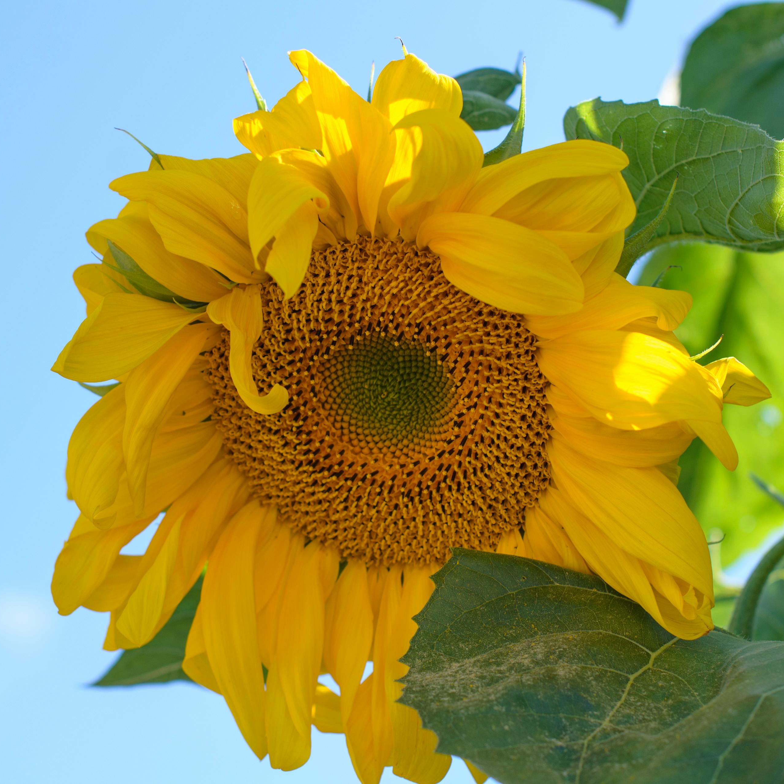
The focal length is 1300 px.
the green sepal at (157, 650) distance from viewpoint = 21.2in
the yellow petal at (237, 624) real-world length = 3.2in
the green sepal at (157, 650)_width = 1.0in
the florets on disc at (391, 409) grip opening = 4.5in
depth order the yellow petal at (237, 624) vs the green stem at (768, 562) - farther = The green stem
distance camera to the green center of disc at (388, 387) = 17.5in
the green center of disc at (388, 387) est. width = 1.7in
